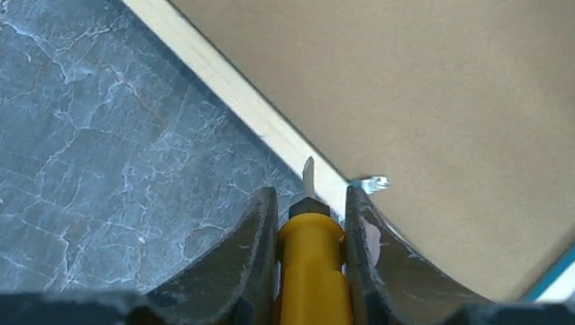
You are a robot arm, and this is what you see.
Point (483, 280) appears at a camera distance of thirty centimetres.
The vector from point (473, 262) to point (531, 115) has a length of nine centimetres.
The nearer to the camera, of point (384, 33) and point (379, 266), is point (379, 266).
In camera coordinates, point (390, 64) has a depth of twenty-six centimetres.
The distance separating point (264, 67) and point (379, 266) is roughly eighteen centimetres.
